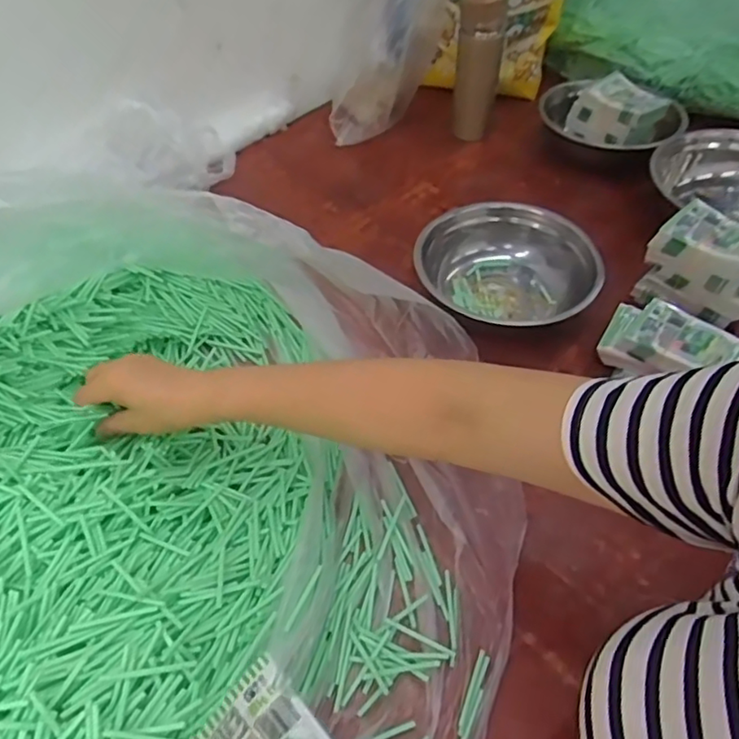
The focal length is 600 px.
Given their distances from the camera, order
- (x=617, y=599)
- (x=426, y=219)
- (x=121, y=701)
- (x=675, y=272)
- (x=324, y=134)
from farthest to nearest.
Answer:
(x=324, y=134) > (x=426, y=219) > (x=675, y=272) > (x=617, y=599) > (x=121, y=701)

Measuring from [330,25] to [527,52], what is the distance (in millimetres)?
360

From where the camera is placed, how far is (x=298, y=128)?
3.196 feet

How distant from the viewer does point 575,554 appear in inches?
20.40

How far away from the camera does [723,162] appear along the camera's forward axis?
840 mm

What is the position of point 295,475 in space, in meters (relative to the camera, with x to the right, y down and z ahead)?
(-0.067, 0.097, 0.547)

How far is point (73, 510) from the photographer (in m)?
0.47

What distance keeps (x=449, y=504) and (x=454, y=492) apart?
12 millimetres

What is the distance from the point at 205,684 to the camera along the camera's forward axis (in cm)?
38.9

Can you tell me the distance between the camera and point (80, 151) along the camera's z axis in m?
0.82

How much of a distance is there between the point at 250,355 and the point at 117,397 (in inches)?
7.04

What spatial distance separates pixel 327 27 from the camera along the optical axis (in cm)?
82.7

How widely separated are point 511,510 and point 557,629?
0.10 meters

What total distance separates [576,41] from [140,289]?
0.87m

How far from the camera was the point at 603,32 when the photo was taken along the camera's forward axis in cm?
101.4

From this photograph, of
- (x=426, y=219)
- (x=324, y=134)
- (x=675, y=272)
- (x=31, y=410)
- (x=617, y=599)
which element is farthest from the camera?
(x=324, y=134)

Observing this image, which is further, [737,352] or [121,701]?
[737,352]

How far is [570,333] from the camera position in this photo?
68.4cm

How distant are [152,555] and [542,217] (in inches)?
22.45

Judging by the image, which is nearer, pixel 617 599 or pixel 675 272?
pixel 617 599

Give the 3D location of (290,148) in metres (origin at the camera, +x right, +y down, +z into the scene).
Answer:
(-0.123, -0.345, 0.934)

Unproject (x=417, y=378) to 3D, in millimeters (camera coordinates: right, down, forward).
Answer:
(37, 7, 458)

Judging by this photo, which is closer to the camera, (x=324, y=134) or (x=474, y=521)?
(x=474, y=521)
